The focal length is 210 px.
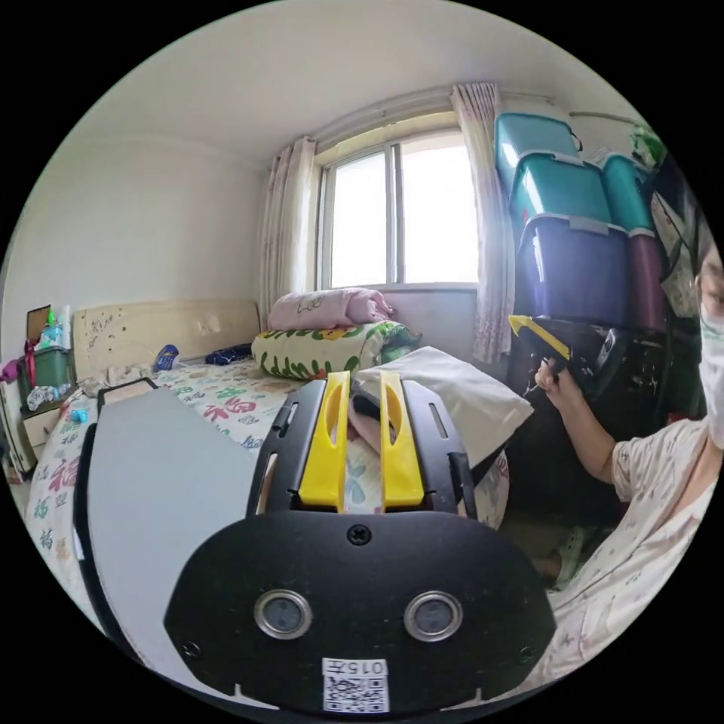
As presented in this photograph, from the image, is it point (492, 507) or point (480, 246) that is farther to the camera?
point (480, 246)

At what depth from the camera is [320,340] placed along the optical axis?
117.9cm

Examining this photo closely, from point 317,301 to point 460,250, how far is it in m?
1.23

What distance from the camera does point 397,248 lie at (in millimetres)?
1758

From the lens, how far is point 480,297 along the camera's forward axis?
115.0 centimetres

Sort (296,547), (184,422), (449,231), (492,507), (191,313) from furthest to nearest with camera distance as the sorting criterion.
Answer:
(191,313)
(449,231)
(184,422)
(492,507)
(296,547)

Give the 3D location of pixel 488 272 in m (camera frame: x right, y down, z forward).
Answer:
(0.733, -0.568, 1.053)

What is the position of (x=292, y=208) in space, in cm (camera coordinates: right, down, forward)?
(-77.6, -171.5, 180.8)

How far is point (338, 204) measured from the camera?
6.669 ft

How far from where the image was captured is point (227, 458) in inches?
19.13

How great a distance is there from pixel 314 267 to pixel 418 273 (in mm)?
1230

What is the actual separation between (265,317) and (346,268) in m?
1.13

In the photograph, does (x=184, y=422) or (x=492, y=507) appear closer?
(x=492, y=507)

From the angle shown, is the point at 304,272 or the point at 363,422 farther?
the point at 304,272

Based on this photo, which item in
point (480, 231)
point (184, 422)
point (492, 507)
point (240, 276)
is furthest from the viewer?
point (240, 276)

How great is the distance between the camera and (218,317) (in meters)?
2.17

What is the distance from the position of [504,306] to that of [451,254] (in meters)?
0.78

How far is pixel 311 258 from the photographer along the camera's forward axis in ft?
7.18

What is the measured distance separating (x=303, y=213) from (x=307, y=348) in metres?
1.74

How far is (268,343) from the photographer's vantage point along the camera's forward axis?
1.44m

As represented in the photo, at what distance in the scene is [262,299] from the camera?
2304 millimetres

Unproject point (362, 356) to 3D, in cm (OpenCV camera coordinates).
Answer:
(-1.0, -5.9, 101.7)

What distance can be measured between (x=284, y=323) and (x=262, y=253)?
1391 mm
